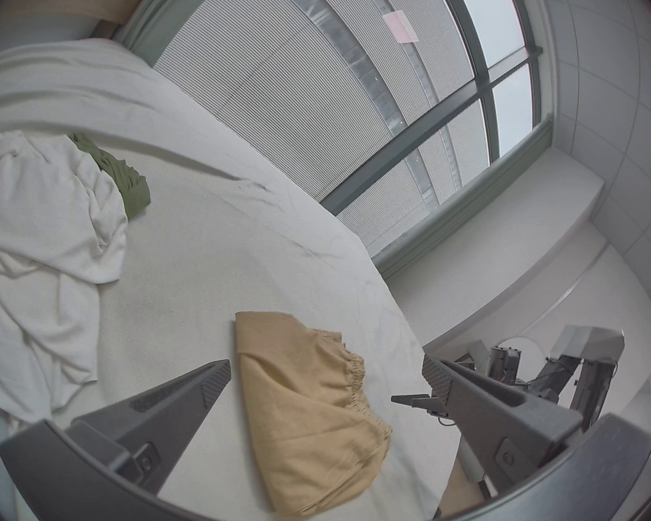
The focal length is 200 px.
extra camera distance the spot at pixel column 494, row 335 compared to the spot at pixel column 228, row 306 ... 145 centimetres
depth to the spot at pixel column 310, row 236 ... 70 centimetres
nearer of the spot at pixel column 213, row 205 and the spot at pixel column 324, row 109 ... the spot at pixel column 213, row 205
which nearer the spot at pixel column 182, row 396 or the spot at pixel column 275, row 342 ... the spot at pixel column 182, row 396
